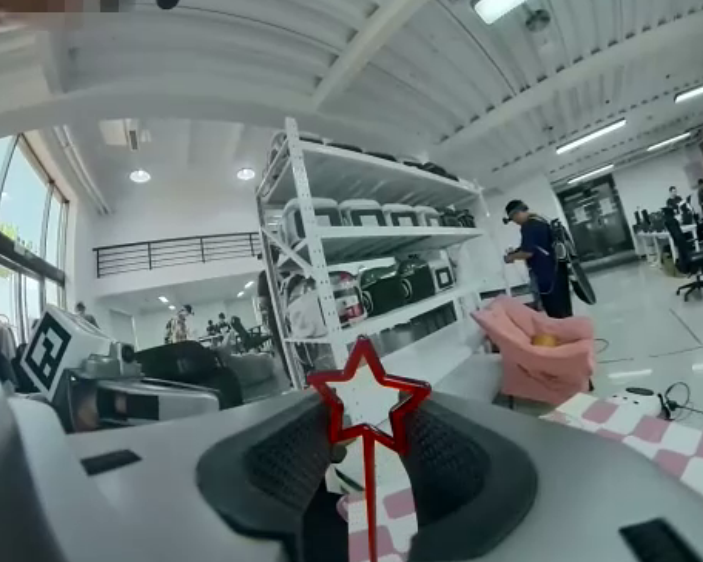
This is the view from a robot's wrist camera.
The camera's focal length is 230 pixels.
Prompt: So how far away from us is the star stick near (370, 404) in this picture (cm)? Round it. Use a full sentence.
Response: The distance from the camera to the star stick near (370, 404) is 99cm.

Prompt: So how far away from us is pixel (384, 170) in this picture (cm)? Round it. Use a full sentence.
Response: The distance from the camera to pixel (384, 170) is 133cm.

Prompt: So how far away from us is pixel (258, 364) in this picture (cm)? Round it. Use a full sentence.
Response: The distance from the camera to pixel (258, 364) is 303cm.

